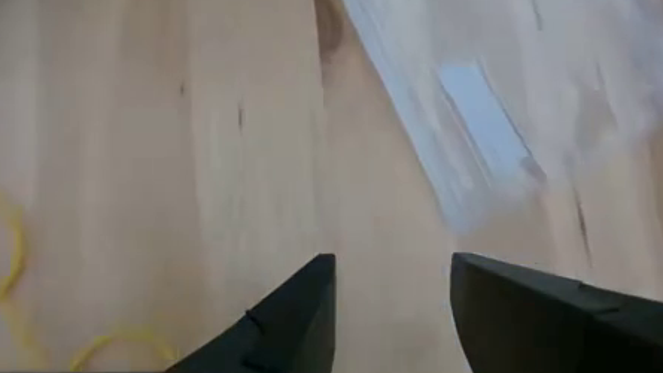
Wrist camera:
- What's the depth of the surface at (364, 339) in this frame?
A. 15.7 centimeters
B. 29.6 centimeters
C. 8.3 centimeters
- A.
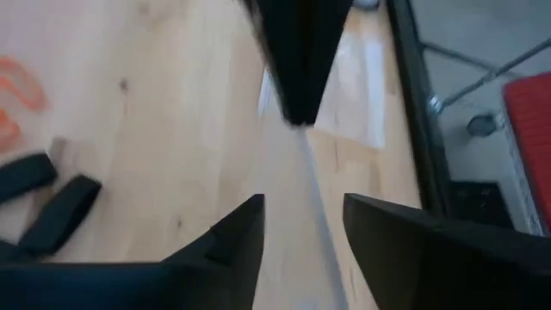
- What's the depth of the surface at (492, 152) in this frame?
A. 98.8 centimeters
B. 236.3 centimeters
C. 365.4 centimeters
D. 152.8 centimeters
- D.
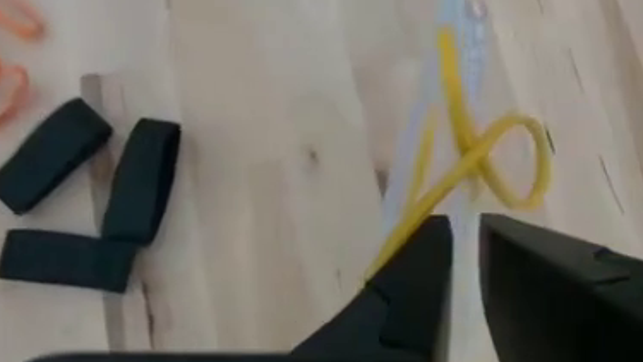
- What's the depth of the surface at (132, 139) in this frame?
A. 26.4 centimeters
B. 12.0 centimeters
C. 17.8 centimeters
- A.
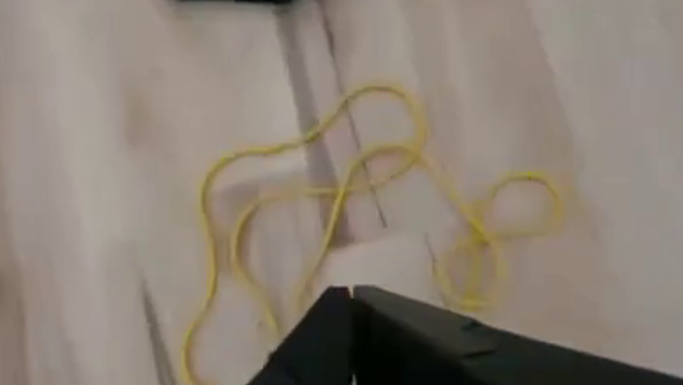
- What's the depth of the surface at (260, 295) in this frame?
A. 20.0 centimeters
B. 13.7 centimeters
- A.
